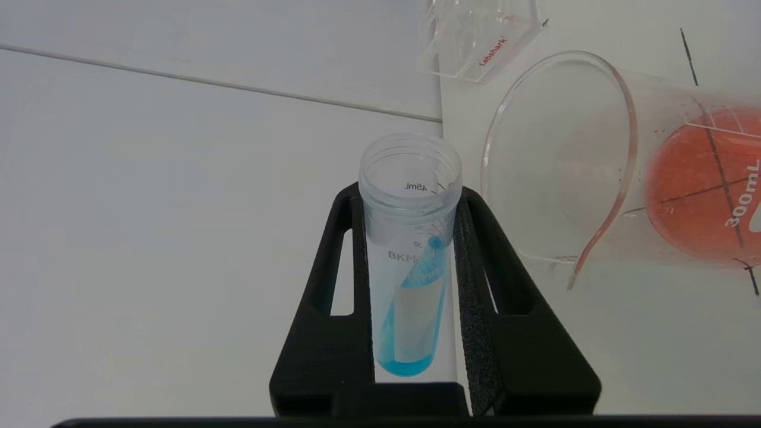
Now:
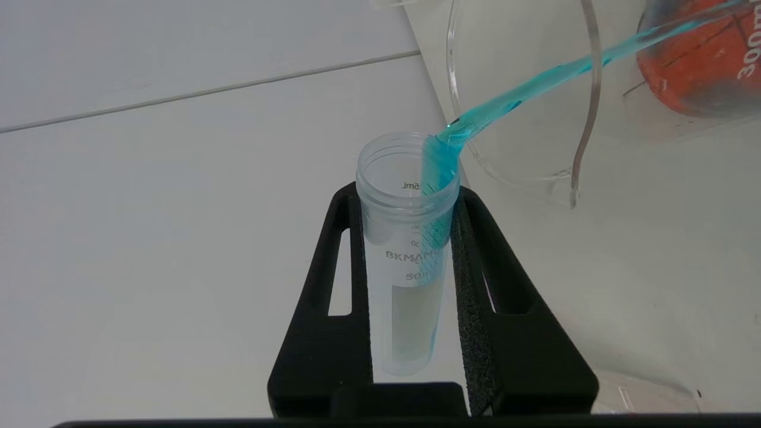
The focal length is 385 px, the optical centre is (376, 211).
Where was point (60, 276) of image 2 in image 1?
[21, 210]
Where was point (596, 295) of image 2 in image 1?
hidden
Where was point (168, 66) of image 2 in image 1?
[211, 53]
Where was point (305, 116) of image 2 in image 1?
[322, 141]
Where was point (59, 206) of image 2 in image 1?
[51, 142]
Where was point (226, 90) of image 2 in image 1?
[257, 92]
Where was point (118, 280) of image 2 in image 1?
[81, 234]
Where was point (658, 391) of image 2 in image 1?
out of view
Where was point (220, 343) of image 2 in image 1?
[162, 332]
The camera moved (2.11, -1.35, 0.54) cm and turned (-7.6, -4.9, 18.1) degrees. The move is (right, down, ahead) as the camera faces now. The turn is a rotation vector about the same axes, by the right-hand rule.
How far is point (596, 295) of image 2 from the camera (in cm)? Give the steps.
Match in image 1: hidden, so can't triangulate
Depth ~ 27.7 cm
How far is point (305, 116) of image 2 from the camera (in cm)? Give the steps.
Match in image 1: (322, 141)
Lens distortion: small
Without the rotation = (322, 141) rotated by (7.6, 4.9, -18.1) degrees = (326, 104)
Parallax in x = 326 - 305 = 21 px
Pixels from centre = 326 - 376 = -50 px
Depth = (focal length * move right - pixels from centre * move ahead) / parallax = (385 * 2.11 - (-50) * 0.54) / 21 = (812.35 - (-27)) / 21 = 839.35 / 21 = 40.0 cm
